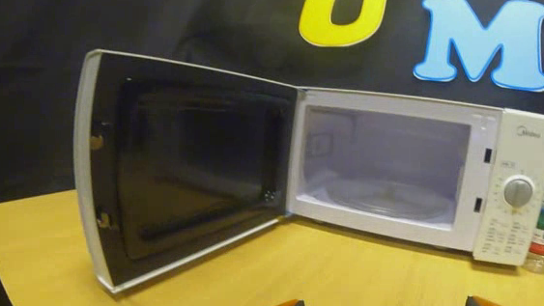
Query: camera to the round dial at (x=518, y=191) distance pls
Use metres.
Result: 0.298 m
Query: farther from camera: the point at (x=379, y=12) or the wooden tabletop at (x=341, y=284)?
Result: the point at (x=379, y=12)
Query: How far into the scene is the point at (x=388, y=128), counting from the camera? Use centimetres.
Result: 47.3 cm
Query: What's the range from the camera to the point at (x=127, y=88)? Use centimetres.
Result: 28.4 cm
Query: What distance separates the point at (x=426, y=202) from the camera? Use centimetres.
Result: 43.5 cm
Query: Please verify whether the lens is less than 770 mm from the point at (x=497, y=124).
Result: yes
